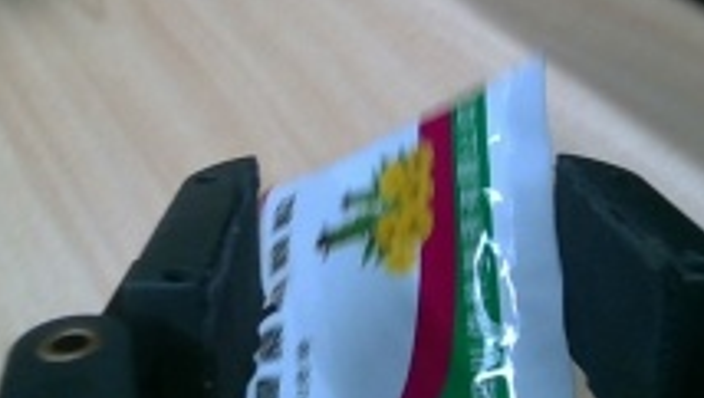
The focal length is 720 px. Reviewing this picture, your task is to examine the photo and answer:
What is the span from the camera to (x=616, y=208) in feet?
0.27

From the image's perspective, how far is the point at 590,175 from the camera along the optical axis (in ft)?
0.30

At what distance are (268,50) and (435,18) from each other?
4.5 centimetres

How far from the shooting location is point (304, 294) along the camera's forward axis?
0.448ft

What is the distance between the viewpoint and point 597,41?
16.4 centimetres

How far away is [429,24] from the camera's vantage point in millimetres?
179

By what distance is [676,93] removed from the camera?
0.15 m

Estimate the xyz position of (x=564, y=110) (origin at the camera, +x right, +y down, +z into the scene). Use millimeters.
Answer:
(47, -20, 159)

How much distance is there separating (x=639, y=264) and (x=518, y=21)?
0.360 ft

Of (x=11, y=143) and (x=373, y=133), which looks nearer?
(x=373, y=133)

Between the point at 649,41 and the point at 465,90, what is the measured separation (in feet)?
0.14

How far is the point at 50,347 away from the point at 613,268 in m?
0.06

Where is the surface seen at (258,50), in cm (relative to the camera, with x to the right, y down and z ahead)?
(-2.5, -4.0, 18.9)

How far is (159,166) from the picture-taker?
0.593ft

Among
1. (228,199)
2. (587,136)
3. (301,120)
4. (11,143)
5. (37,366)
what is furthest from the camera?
(11,143)

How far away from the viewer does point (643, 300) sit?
0.246 ft

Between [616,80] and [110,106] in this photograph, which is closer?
[616,80]

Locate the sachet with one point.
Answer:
[393,323]
